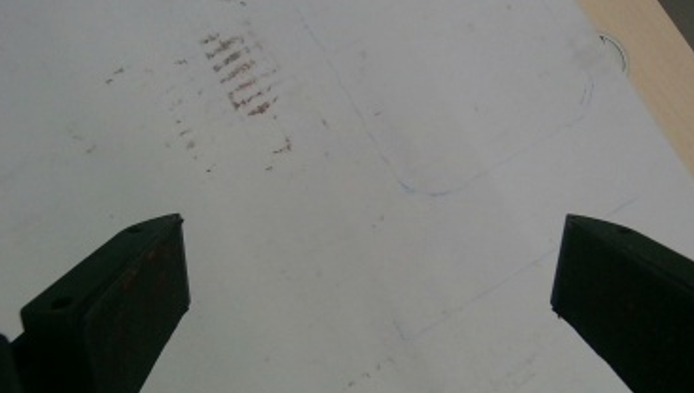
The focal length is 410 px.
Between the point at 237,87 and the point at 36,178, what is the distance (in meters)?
0.150

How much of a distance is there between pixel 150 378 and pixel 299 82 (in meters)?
0.226

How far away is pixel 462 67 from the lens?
12.56 inches

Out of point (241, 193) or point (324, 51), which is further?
point (324, 51)

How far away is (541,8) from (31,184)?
1.318ft

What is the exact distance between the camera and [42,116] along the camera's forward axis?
27.8 cm

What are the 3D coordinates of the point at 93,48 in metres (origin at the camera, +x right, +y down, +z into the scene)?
(-0.183, -0.108, 0.291)

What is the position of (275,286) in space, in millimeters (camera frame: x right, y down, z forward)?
(-48, 60, 273)

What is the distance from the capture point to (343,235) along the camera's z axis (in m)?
0.284

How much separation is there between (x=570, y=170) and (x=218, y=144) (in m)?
0.259

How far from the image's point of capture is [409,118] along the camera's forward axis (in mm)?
306

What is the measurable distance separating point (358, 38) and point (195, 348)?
0.816ft

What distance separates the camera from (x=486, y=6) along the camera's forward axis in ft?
1.087

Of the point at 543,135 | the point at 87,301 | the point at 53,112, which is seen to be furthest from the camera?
the point at 543,135

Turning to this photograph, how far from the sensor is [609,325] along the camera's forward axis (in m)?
0.083

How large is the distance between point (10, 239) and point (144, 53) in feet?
0.511

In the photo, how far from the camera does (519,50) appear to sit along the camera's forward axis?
0.327 meters

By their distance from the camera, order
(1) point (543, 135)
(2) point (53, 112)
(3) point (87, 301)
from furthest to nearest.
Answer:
(1) point (543, 135) → (2) point (53, 112) → (3) point (87, 301)

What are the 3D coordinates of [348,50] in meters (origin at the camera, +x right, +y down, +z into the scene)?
(0.001, -0.110, 0.311)

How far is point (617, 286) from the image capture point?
80 mm

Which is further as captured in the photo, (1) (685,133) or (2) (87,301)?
(1) (685,133)

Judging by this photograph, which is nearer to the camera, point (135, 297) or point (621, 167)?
point (135, 297)

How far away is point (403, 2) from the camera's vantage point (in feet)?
1.062
